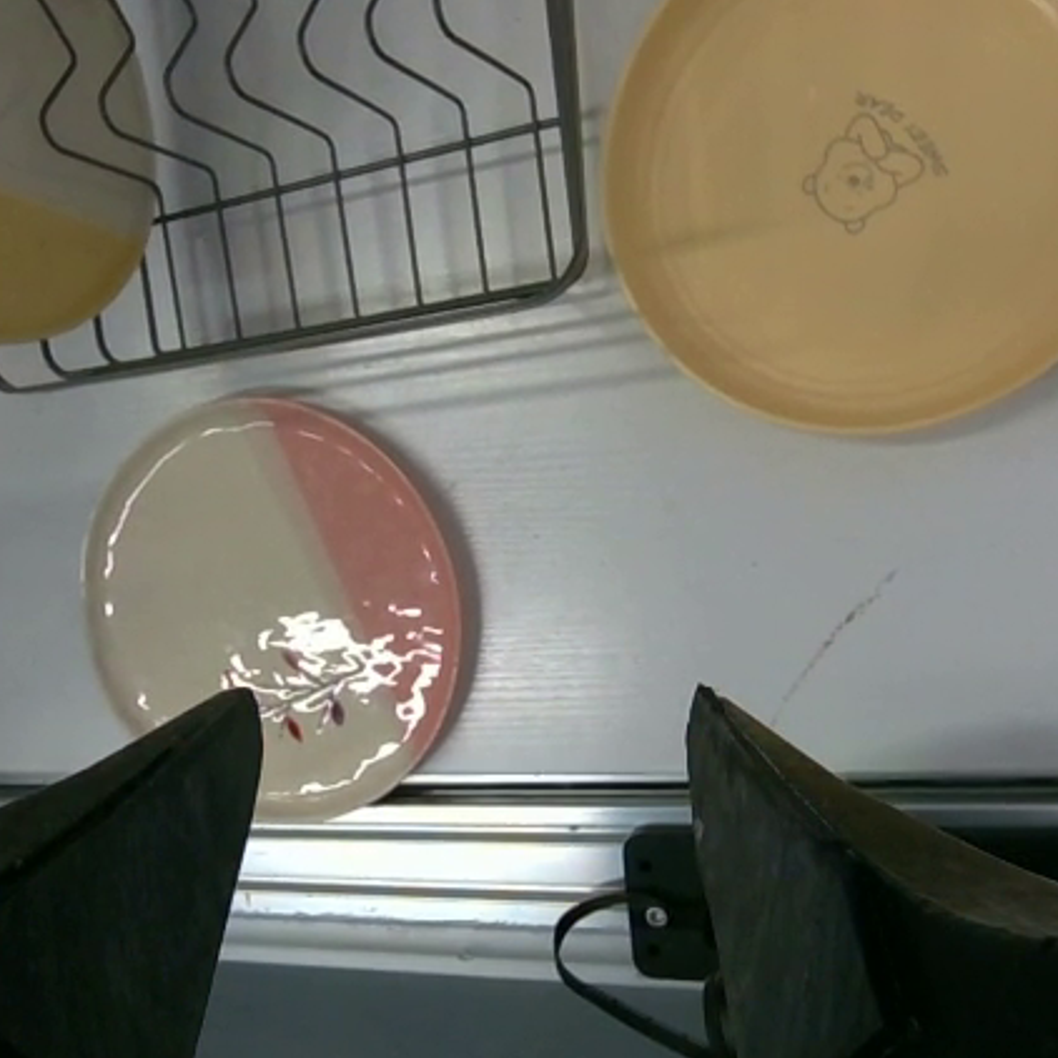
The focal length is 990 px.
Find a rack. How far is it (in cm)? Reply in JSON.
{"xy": [369, 159], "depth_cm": 43.6}
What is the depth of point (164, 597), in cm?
50.5
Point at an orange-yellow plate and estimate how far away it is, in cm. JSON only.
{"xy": [881, 204], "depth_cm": 37.8}
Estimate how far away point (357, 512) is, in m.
0.462
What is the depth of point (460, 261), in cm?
43.2
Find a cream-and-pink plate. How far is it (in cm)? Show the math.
Location: (269, 560)
Opposite edges: (113, 484), (443, 722)
Span in pixels = √((443 - 113)² + (722 - 484)²) = 407 px
Physical span ≈ 21.0 cm
Depth = focal length · physical span / span in pixels = 990 · 21.0 / 407 = 51.1 cm
